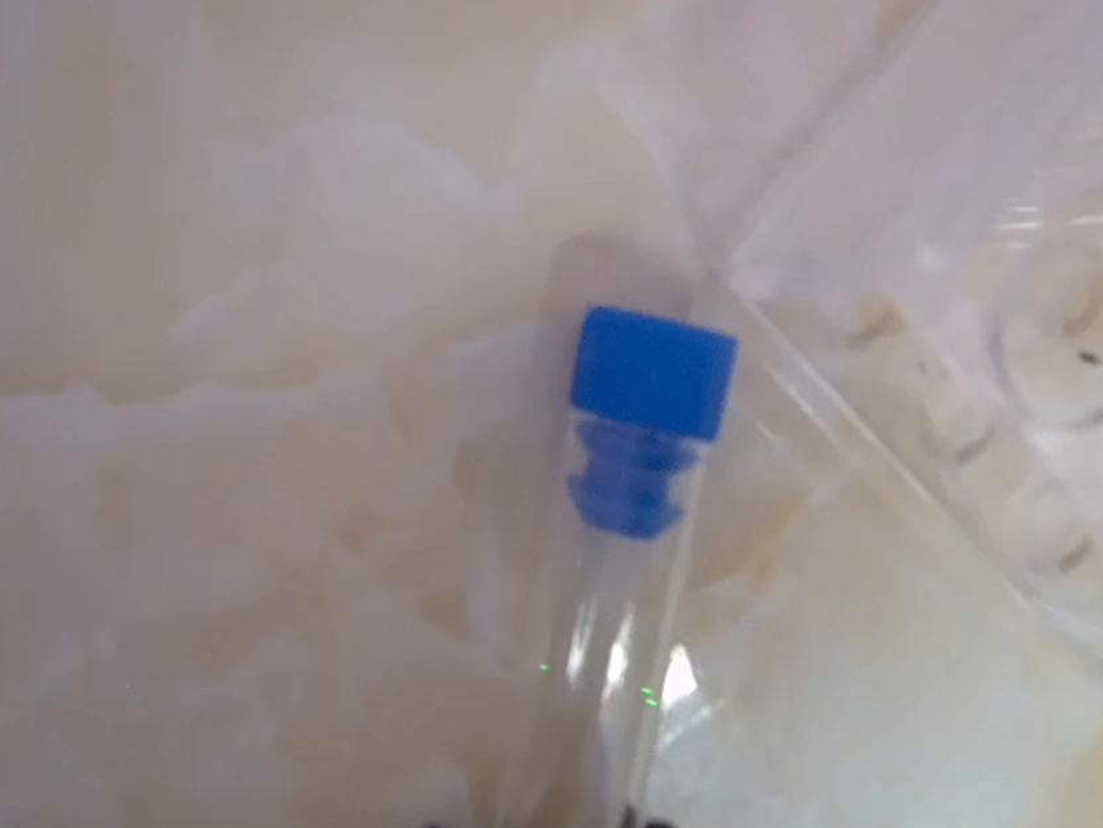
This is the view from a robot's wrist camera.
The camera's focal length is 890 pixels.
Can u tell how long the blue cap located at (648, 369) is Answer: 16 millimetres.
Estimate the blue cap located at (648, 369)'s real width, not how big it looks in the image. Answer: 10 millimetres.
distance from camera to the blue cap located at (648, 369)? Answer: 88 millimetres.
